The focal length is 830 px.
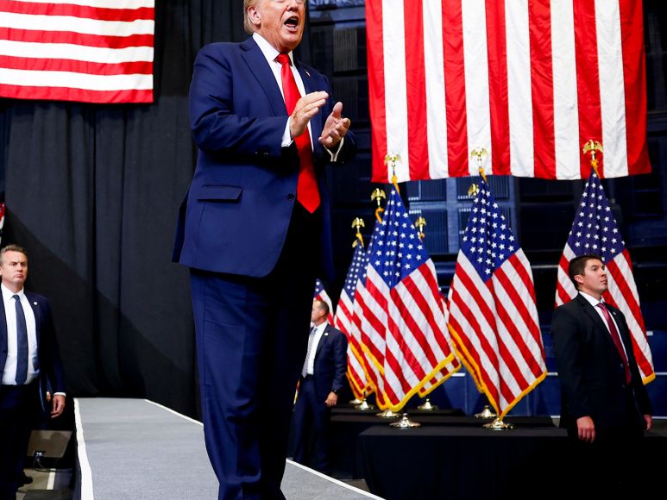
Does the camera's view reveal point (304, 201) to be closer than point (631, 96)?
Yes

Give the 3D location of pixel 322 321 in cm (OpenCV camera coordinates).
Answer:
(-12, 74, 867)

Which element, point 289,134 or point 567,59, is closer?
point 289,134

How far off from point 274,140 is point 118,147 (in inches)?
402

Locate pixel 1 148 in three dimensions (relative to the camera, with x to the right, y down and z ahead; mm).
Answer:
(-5000, -1532, 12160)

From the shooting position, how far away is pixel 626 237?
15923mm

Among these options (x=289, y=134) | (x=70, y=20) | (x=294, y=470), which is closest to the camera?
(x=289, y=134)

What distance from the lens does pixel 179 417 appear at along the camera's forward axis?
716 cm

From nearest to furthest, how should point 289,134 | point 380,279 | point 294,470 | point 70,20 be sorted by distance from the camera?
point 289,134, point 294,470, point 380,279, point 70,20

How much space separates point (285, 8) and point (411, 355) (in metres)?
6.05

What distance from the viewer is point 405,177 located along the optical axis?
988 centimetres

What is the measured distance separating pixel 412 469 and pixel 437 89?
17.0 ft

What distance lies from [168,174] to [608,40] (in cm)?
591

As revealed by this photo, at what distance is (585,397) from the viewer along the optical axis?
4.40 m

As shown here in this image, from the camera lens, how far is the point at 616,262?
7736mm

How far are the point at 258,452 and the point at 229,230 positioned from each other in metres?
0.54

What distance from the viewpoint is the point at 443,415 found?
8.33 m

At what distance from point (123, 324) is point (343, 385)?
14.4 ft

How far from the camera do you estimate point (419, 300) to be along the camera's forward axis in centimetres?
808

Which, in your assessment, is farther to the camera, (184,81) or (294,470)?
(184,81)

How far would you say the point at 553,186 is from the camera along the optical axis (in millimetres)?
16074

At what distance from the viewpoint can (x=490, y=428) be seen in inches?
254

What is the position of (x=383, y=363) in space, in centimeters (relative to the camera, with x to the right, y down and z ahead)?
(47, 108, 799)
